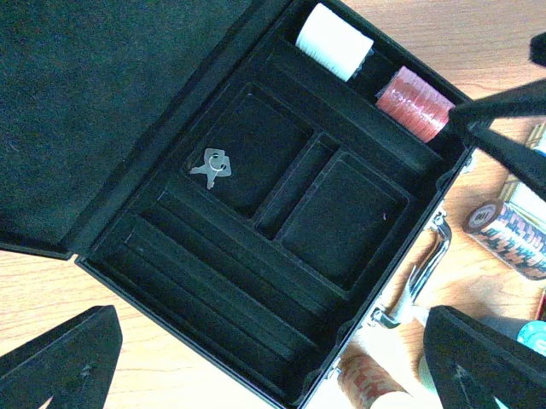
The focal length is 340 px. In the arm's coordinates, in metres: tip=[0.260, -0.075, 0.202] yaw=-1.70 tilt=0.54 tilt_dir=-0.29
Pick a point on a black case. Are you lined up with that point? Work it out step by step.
Black case: pixel (262, 268)
Where the gripper would land: (252, 271)
Gap right in the image ≈ 0.008 m
Gap up in the image ≈ 0.002 m
Image right, in the arm's axes = (cos(yaw), sin(yaw)) = (cos(-1.70), sin(-1.70)) = (-0.129, -0.992)
Image up, in the arm's axes = (-sin(yaw), cos(yaw)) = (0.992, -0.129)
Move = gap right × image right + gap up × image up = 0.008 × (-0.129, -0.992) + 0.002 × (0.992, -0.129) = (0.001, -0.008) m
New position = tip + move = (0.260, -0.075) + (0.001, -0.008) = (0.261, -0.083) m
Length of the move = √(0.001² + (-0.008)²) = 0.008 m
Lined up (within 0.02 m)? 0.008 < 0.02, so yes
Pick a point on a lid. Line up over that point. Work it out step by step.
Lid: pixel (95, 72)
Where the gripper would land: (252, 271)
Gap right in the image ≈ -0.096 m
Gap up in the image ≈ 0.124 m
Image right, in the arm's axes = (cos(yaw), sin(yaw)) = (cos(-1.70), sin(-1.70)) = (-0.129, -0.992)
Image up, in the arm's axes = (-sin(yaw), cos(yaw)) = (0.992, -0.129)
Move = gap right × image right + gap up × image up = -0.096 × (-0.129, -0.992) + 0.124 × (0.992, -0.129) = (0.135, 0.079) m
New position = tip + move = (0.260, -0.075) + (0.135, 0.079) = (0.395, 0.004) m
Length of the move = √(0.135² + 0.079²) = 0.156 m
Lined up already (within 0.02 m)? 0.156 ≥ 0.02, so no
